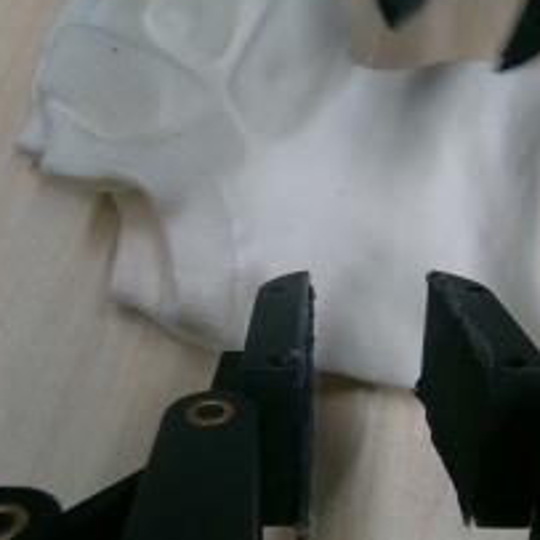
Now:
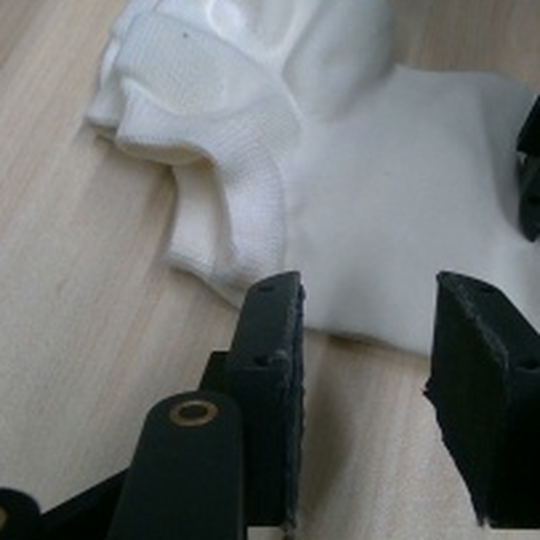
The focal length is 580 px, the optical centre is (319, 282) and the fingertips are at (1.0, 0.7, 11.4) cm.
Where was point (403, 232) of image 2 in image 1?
[362, 257]
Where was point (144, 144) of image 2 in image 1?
[71, 176]
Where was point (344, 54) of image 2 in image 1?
[295, 61]
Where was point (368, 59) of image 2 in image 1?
[321, 65]
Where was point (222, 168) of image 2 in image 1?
[158, 200]
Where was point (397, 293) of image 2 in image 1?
[358, 325]
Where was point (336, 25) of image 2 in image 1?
[285, 29]
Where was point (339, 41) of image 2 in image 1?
[288, 46]
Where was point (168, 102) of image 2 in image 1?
[98, 125]
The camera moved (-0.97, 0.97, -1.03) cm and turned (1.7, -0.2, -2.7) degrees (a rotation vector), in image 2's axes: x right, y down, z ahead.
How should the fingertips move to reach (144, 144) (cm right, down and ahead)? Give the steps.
Same point in image 1: (71, 176)
Lens distortion: small
With the camera's turn undone = (71, 176) rotated by (-1.7, 0.2, 2.7) degrees = (80, 182)
Parallax in x = 80 − 144 = -64 px
Pixels from centre = 80 − 319 = -239 px
Depth = (focal length × move right − pixels from centre × move ahead) ÷ parallax = (580 × (-0.97) − (-239) × (-1.03)) ÷ (-64) = (-562.6 − 246.17) ÷ (-64) = -808.77 ÷ (-64) = 12.6 cm
Right of the camera = (x − centre x) × depth ÷ focal length = (144 − 319) × 12.6 ÷ 580 = -3.8 cm
Down from the camera = (y − centre y) × depth ÷ focal length = (144 − 282) × 12.6 ÷ 580 = -3.0 cm
Offset = (right, down, depth) − fingertips = (-3.8, -3.0, 12.6) − (1.0, 0.7, 11.4) = (-4.8, -3.7, 1.2) cm
If I closed now, would that point be between the fingertips? no
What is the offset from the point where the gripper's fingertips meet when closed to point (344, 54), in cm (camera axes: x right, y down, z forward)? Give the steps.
Same point in image 1: (295, 61)
Lens distortion: small
With the camera's turn undone = (295, 61) rotated by (-1.7, 0.2, 2.7) degrees = (307, 80)
Parallax in x = 307 − 344 = -37 px
Pixels from centre = 307 − 319 = -12 px
Depth = (focal length × move right − pixels from centre × move ahead) ÷ parallax = (580 × (-0.97) − (-12) × (-1.03)) ÷ (-37) = (-562.6 − 12.36) ÷ (-37) = -574.96 ÷ (-37) = 15.5 cm
Right of the camera = (x − centre x) × depth ÷ focal length = (344 − 319) × 15.5 ÷ 580 = 0.7 cm
Down from the camera = (y − centre y) × depth ÷ focal length = (54 − 282) × 15.5 ÷ 580 = -6.1 cm
Offset = (right, down, depth) − fingertips = (0.7, -6.1, 15.5) − (1.0, 0.7, 11.4) = (-0.3, -6.8, 4.1) cm
If I closed now, would that point be between the fingertips? no
